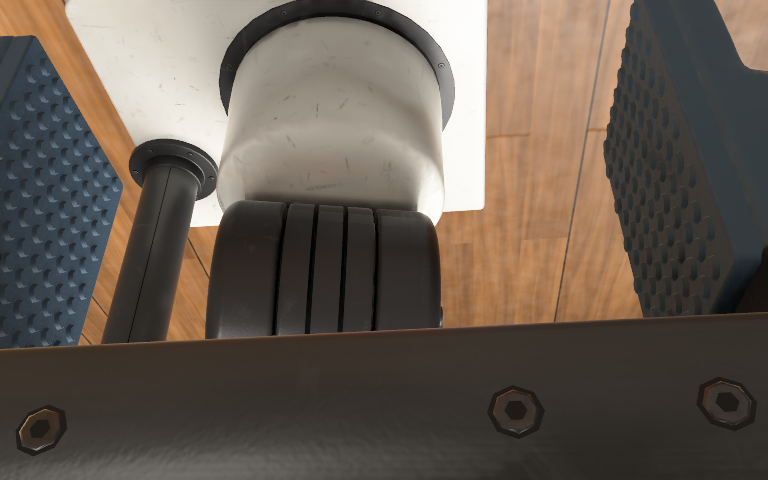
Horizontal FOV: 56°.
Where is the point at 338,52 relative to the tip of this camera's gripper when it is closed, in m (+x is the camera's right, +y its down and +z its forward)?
(-0.028, -0.120, 0.431)

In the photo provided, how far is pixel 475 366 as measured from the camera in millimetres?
66

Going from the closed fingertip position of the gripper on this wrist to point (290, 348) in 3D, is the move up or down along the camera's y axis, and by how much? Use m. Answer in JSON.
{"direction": "down", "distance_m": 0.036}

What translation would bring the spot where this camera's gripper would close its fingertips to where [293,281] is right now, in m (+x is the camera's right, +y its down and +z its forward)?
(-0.050, 0.051, 0.326)

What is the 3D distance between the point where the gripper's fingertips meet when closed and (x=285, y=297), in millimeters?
333

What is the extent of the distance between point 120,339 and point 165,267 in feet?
0.27

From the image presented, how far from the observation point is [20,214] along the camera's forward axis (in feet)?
0.36

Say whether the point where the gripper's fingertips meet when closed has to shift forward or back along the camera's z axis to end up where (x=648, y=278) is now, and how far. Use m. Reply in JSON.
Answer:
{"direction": "back", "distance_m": 0.018}

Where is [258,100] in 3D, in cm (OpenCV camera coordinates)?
(-9.5, -10.5, 54.8)

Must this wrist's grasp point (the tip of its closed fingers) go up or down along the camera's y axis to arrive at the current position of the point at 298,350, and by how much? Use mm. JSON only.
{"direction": "down", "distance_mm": 36}

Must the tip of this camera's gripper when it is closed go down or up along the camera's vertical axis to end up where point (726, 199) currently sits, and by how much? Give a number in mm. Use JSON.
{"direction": "down", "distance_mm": 21}

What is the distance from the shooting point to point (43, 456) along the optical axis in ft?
0.21

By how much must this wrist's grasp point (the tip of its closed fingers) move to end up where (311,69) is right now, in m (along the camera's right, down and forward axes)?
(-0.048, -0.104, 0.421)

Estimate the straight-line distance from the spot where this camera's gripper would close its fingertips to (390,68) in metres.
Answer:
0.45

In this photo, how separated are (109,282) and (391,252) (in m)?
1.89

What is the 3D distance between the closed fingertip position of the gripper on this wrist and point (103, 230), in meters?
0.05

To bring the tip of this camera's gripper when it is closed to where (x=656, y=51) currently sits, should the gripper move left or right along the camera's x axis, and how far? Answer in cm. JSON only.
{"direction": "right", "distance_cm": 4.6}

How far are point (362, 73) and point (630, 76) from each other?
17.75 inches

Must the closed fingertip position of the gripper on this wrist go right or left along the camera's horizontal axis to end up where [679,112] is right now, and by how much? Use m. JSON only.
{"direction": "right", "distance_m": 0.046}

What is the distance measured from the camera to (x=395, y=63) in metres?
0.57
